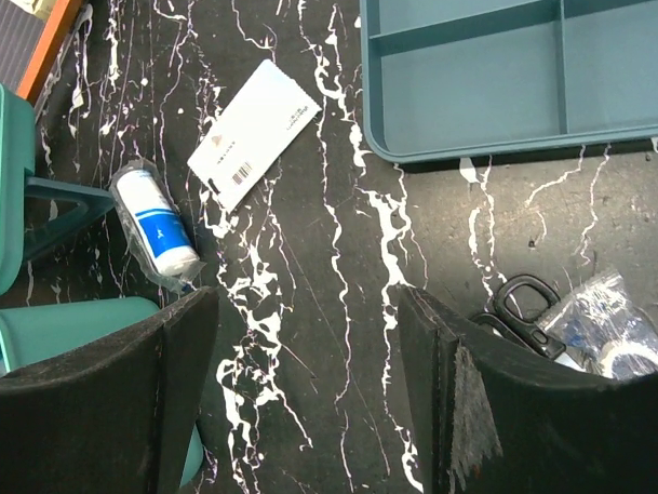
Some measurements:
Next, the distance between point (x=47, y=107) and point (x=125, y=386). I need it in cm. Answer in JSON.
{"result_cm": 42.6}
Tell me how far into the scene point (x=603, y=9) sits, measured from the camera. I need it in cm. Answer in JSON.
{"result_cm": 22.8}
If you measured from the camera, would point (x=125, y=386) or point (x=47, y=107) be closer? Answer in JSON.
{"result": "point (x=125, y=386)"}
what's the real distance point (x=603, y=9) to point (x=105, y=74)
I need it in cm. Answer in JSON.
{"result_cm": 37.5}
